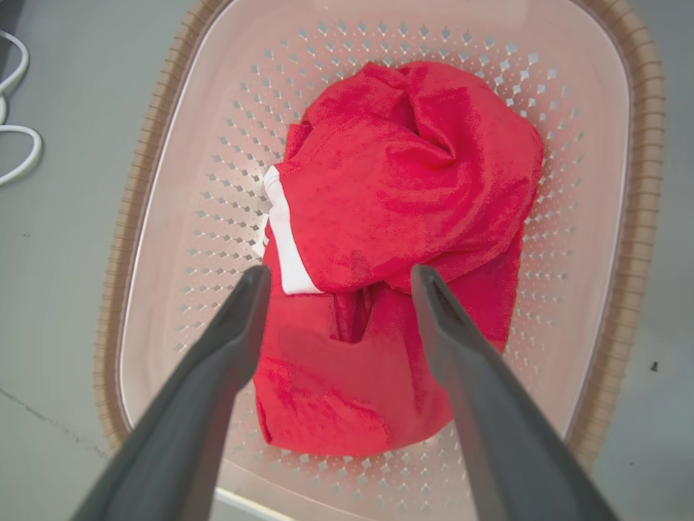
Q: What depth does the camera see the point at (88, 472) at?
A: approximately 0.384 meters
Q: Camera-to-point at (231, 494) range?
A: approximately 0.188 meters
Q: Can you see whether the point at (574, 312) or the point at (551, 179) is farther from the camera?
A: the point at (551, 179)
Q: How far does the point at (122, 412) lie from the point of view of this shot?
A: approximately 0.194 meters
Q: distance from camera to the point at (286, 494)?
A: approximately 0.203 meters
